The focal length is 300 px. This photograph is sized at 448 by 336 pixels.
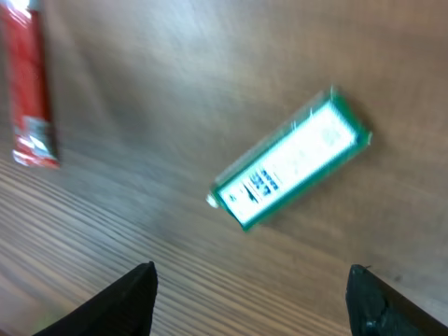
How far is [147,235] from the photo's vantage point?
25.1cm

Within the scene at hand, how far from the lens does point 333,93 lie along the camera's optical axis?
171mm

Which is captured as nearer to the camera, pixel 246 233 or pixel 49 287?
pixel 246 233

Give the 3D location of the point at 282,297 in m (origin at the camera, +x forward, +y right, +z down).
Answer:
(0.215, 0.042, 0.094)

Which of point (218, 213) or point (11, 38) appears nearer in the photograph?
point (218, 213)

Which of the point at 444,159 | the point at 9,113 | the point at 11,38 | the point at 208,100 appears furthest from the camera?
the point at 9,113

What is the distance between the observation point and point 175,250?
9.58 inches

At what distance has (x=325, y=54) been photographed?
168 mm

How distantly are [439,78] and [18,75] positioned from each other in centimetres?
29.3

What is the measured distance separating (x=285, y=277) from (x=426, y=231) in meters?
0.10

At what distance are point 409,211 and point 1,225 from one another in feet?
1.20

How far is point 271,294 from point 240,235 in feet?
0.16

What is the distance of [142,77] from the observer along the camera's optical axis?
218 millimetres

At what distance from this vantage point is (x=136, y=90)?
22.3 cm

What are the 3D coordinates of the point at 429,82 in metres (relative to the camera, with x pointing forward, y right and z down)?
(0.150, 0.109, -0.046)

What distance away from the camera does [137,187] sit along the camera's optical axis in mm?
243

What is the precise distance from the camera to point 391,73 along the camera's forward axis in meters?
0.16
